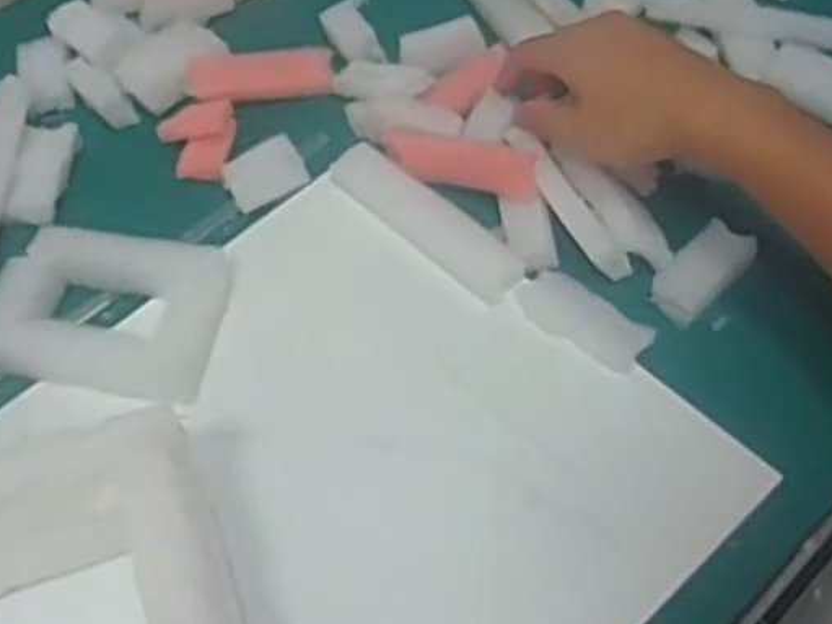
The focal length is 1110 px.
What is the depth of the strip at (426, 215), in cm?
59.9
